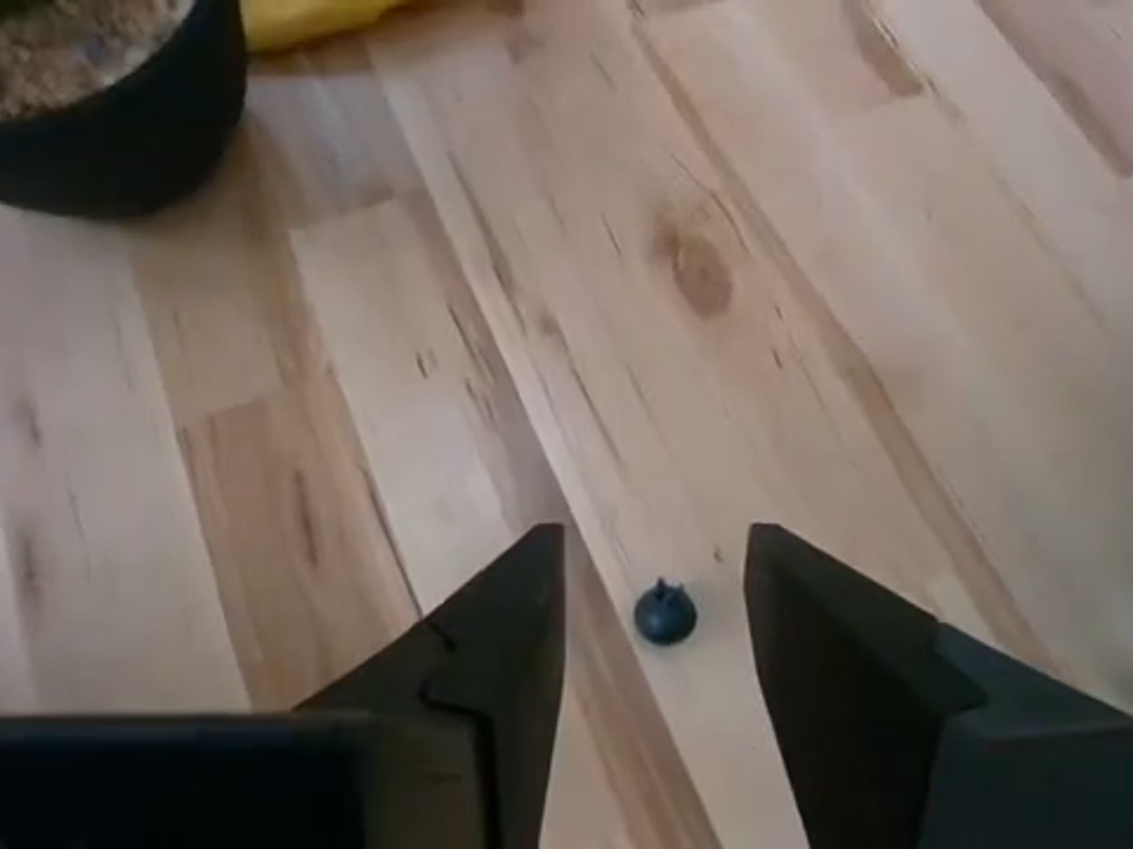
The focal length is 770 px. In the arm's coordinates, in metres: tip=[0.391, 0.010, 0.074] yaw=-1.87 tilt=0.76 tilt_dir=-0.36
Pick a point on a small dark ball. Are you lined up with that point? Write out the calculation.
Small dark ball: pixel (666, 614)
Spot straight below the gripper: (623, 648)
Gap right in the picture ≈ 0.011 m
Gap up in the picture ≈ 0.006 m
Picture right, in the arm's axes = (cos(yaw), sin(yaw)) = (cos(-1.87), sin(-1.87)) = (-0.295, -0.956)
Picture up, in the arm's axes = (-sin(yaw), cos(yaw)) = (0.956, -0.295)
Move = gap right × picture right + gap up × picture up = 0.011 × (-0.295, -0.956) + 0.006 × (0.956, -0.295) = (0.002, -0.012) m
Goal = tip + move = (0.391, 0.010) + (0.002, -0.012) = (0.393, -0.002) m
Length of the move = √(0.002² + (-0.012)²) = 0.012 m
Lined up (within 0.02 m)? 0.012 < 0.02, so yes
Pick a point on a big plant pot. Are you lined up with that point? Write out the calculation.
Big plant pot: pixel (105, 156)
Spot straight below the gripper: (623, 648)
Gap right in the picture ≈ -0.131 m
Gap up in the picture ≈ 0.112 m
Picture right, in the arm's axes = (cos(yaw), sin(yaw)) = (cos(-1.87), sin(-1.87)) = (-0.295, -0.956)
Picture up, in the arm's axes = (-sin(yaw), cos(yaw)) = (0.956, -0.295)
Move = gap right × picture right + gap up × picture up = -0.131 × (-0.295, -0.956) + 0.112 × (0.956, -0.295) = (0.146, 0.092) m
Goal = tip + move = (0.391, 0.010) + (0.146, 0.092) = (0.537, 0.102) m
Length of the move = √(0.146² + 0.092²) = 0.173 m
Lined up (within 0.02 m)? 0.173 ≥ 0.02, so no
